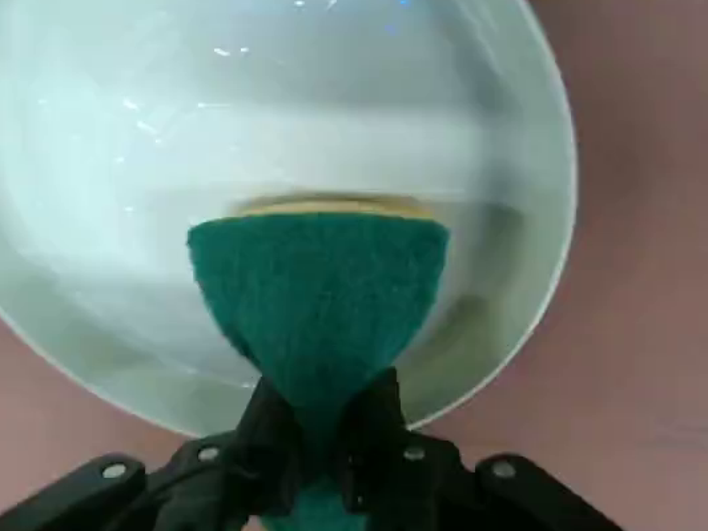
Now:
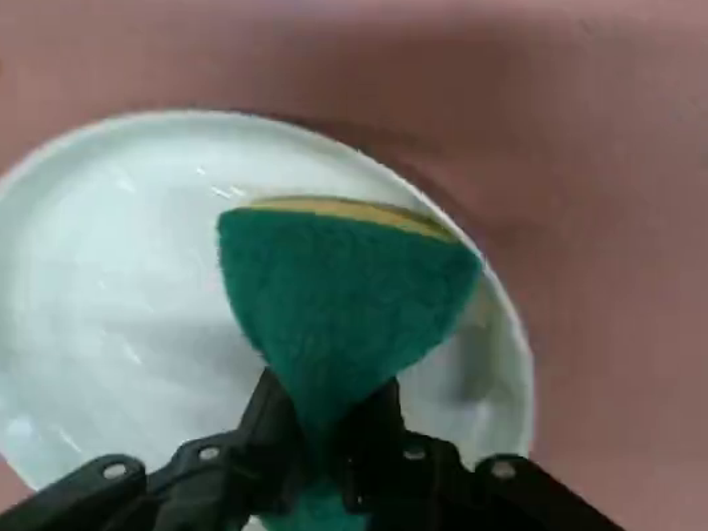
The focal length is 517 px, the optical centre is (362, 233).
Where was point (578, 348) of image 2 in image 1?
[625, 127]
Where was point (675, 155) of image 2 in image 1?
out of view
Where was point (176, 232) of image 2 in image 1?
[146, 23]
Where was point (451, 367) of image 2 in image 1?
[475, 165]
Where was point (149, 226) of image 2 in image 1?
[115, 19]
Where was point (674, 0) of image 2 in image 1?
out of view
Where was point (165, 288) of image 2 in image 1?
[143, 99]
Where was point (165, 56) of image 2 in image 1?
out of view
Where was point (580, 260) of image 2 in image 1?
[626, 4]
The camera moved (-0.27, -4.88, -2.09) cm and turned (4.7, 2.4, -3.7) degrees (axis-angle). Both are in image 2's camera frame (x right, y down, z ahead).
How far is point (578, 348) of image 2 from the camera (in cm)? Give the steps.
Match in image 1: (625, 127)
Lens distortion: small
Without the rotation = (625, 127) rotated by (-4.7, -2.4, 3.7) degrees = (600, 188)
Disparity in y = 188 − 348 = -160 px
Pixels from centre = 188 − 233 = -45 px
Depth = (focal length × move down − pixels from centre × move ahead) / disparity = (517 × (-4.88) − (-45) × (-2.09)) / (-160) = (-2522.96 − 94.05) / (-160) = -2617.01 / (-160) = 16.4 cm
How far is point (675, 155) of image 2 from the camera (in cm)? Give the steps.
Match in image 1: out of view, so can't triangulate
Estimated depth ≈ 13.6 cm
